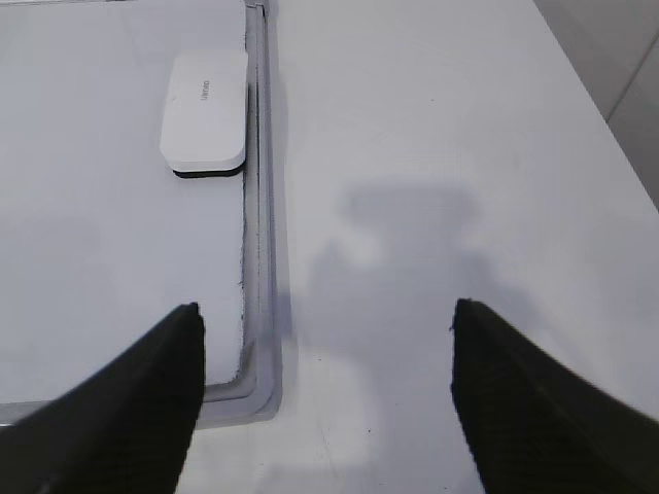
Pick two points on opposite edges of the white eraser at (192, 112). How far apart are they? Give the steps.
True span ≈ 6.1 cm
Edges: (164, 111), (245, 114)
Span in the image = √((245 - 164)² + (114 - 111)²) = 81 px
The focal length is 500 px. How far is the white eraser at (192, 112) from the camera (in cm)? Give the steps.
Distance from the camera = focal length × true span / span in the image = 500 × 6.1 / 81 = 37.7 cm
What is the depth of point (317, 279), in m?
0.349
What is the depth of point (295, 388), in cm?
30.5
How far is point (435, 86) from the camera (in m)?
0.468
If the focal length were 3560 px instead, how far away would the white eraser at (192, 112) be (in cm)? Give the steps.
Distance from the camera = focal length × true span / span in the image = 3560 × 6.1 / 81 = 268.1 cm
